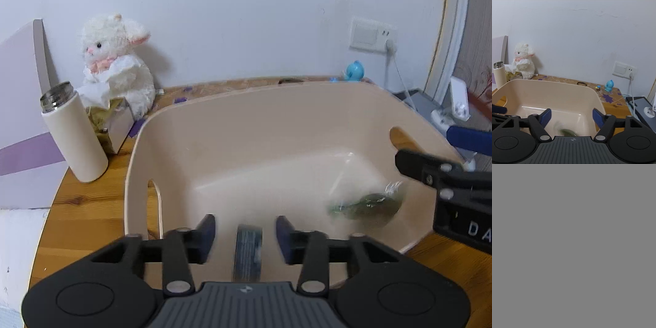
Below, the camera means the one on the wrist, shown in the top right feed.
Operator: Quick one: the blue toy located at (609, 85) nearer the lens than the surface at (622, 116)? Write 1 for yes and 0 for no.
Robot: 0
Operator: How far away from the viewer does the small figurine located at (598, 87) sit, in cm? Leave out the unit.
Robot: 53.8
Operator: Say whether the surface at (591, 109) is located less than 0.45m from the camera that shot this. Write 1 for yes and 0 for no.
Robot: 1
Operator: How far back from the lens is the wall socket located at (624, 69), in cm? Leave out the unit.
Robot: 55.6
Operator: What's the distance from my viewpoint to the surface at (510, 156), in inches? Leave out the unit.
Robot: 1.2
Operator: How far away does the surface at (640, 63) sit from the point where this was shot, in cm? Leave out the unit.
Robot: 52.2
